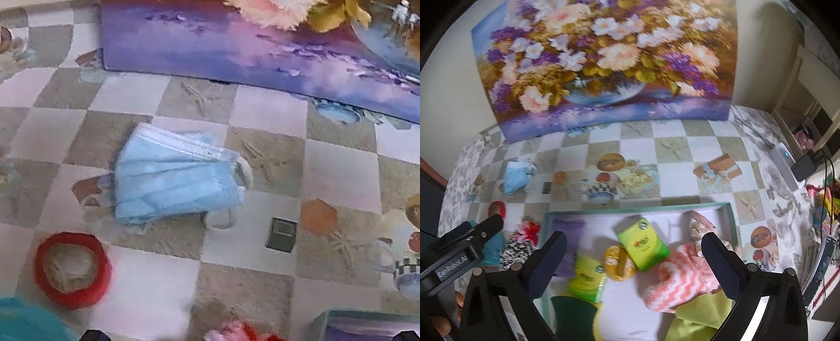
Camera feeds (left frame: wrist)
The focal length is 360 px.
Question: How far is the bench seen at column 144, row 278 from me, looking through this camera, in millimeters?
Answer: Maybe 239 mm.

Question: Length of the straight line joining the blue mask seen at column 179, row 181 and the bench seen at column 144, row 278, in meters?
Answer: They're about 0.071 m apart.

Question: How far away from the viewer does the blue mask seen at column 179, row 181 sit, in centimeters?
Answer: About 24.9 cm.

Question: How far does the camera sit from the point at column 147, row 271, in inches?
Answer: 9.5 in, roughly.

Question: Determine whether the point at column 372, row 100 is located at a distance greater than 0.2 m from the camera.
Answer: yes

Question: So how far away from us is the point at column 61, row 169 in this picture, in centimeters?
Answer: 29.2 cm or so.

